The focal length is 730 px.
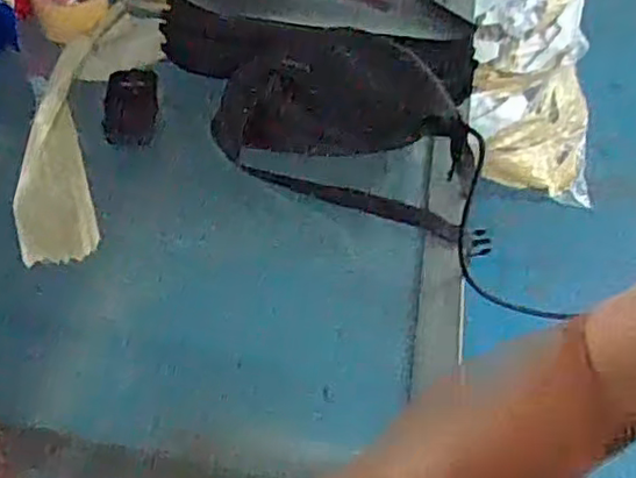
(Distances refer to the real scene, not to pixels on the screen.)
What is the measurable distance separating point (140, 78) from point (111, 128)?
90mm

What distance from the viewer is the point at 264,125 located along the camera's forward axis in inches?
28.78

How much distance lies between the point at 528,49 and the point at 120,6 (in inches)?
37.67

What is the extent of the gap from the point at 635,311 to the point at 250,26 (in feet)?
1.572

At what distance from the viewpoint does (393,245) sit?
67.8cm

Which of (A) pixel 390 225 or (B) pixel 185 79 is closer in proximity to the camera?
(A) pixel 390 225

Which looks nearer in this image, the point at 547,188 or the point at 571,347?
the point at 571,347

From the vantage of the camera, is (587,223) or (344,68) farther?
(587,223)

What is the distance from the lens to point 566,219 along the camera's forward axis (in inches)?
71.03

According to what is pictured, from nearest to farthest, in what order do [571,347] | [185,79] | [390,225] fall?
1. [571,347]
2. [390,225]
3. [185,79]

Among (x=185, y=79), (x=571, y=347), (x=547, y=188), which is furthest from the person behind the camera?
(x=547, y=188)

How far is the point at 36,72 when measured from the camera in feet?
2.843

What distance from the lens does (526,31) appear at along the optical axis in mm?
1516

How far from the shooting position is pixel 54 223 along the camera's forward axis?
0.630 m

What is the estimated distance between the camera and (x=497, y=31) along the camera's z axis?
4.914ft

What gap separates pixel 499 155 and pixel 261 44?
3.610ft

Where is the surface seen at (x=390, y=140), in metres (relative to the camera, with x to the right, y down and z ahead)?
(0.072, -0.100, 0.732)

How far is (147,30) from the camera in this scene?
0.855 meters

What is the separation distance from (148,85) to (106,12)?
13.7 centimetres

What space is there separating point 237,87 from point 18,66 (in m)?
0.306

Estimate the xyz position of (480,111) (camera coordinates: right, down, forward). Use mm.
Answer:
(365, -288, 1641)

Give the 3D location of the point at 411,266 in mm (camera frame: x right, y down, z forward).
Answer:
(85, 25, 677)

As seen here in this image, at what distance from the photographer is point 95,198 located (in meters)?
0.684
